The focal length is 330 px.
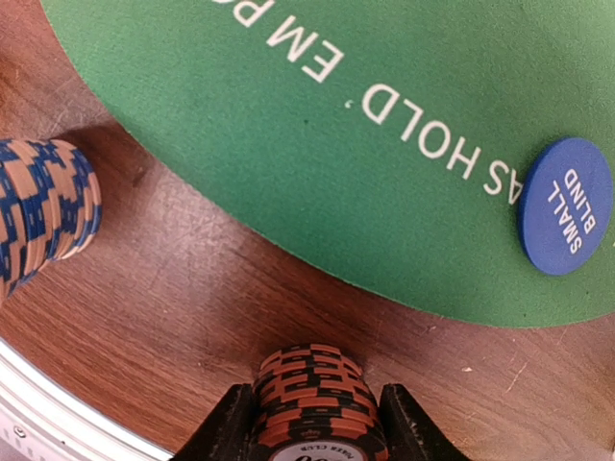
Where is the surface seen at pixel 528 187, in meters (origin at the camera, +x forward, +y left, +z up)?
(0.085, -0.067, 0.013)

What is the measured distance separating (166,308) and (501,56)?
5.22 inches

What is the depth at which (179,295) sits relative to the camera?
0.098m

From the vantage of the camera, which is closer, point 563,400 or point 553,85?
point 553,85

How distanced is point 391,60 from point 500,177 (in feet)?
0.156

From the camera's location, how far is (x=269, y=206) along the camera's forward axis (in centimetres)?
8.8

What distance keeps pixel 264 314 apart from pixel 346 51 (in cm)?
8.1

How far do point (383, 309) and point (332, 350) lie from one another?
0.022 meters

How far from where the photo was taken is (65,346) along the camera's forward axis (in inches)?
4.13

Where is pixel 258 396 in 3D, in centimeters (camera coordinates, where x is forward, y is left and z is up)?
(9.0, 1.6, -5.1)

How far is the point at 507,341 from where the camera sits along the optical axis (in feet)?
0.359

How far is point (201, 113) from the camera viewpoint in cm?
8.0

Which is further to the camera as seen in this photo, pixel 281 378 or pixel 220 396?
pixel 220 396

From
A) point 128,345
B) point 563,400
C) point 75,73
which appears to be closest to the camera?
point 75,73

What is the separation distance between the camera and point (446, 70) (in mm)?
78

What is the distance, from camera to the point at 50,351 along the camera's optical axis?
0.106 m

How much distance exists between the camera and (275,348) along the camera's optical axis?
105mm
